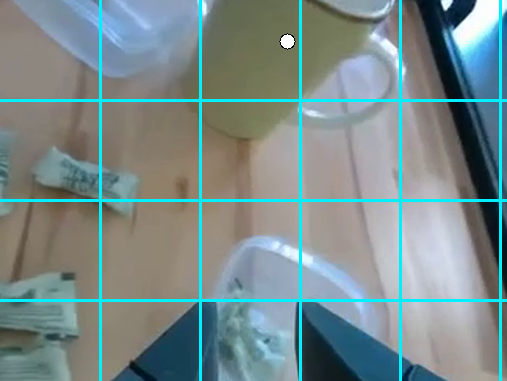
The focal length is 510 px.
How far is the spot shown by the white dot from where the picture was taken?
28.2 cm

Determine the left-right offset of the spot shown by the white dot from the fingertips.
right: 2.7 cm

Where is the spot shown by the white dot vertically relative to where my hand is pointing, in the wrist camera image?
up: 6.0 cm

